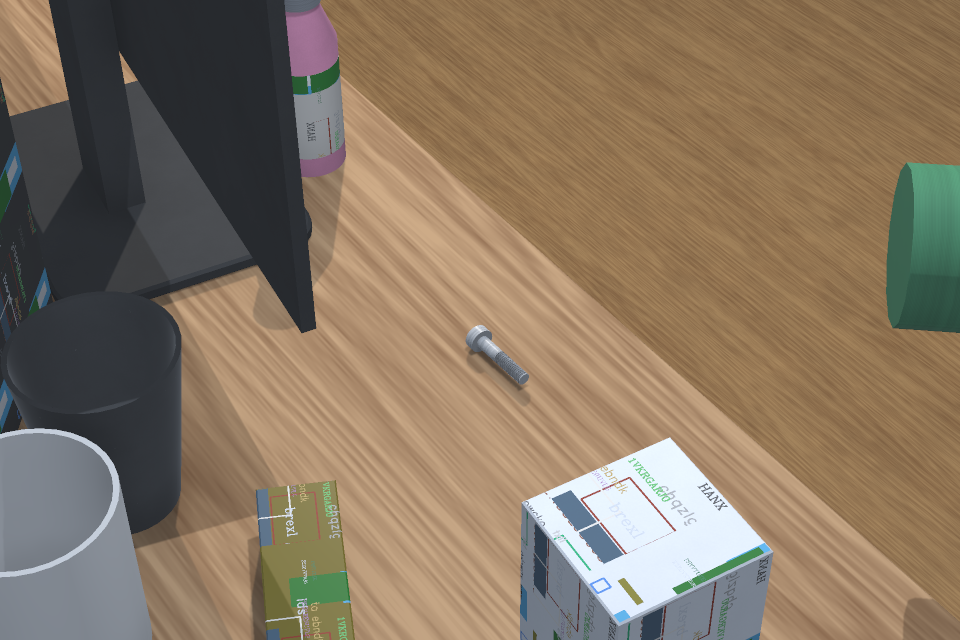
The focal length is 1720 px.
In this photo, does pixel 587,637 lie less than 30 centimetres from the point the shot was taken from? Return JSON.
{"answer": false}
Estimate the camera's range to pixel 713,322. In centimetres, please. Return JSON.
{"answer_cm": 229.7}
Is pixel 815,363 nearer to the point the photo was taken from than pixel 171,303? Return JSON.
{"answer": false}
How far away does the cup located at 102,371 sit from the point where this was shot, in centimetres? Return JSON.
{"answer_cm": 93.4}
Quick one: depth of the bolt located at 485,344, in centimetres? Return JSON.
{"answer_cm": 101.7}
